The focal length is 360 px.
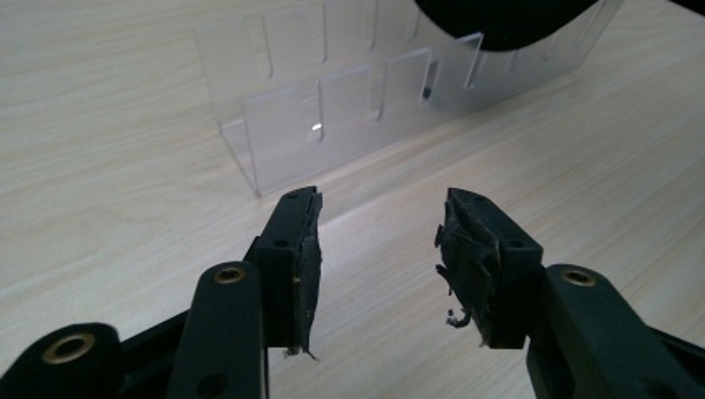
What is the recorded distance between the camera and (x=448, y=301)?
0.187 meters

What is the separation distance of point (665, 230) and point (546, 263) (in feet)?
0.307

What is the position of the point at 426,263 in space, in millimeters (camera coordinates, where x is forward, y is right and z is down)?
(200, 41, 35)

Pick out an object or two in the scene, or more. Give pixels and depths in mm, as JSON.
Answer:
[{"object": "rack", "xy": [333, 108], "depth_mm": 190}]

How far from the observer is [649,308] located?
7.71 inches

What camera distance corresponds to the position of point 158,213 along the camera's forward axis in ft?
0.669

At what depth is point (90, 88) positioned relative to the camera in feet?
0.859

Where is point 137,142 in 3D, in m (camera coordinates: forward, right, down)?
(0.234, -0.141, -0.038)

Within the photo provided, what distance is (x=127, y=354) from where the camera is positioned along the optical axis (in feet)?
0.203

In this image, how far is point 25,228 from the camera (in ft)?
0.627

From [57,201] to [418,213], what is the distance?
20.8 centimetres

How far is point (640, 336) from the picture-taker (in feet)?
0.180

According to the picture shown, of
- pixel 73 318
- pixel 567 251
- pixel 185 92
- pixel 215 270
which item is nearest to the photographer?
pixel 215 270

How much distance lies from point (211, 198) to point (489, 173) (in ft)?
0.591

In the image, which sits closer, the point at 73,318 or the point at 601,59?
the point at 73,318

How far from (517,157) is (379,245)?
0.129 m

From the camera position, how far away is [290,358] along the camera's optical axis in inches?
6.47

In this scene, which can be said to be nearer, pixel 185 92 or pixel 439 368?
pixel 439 368
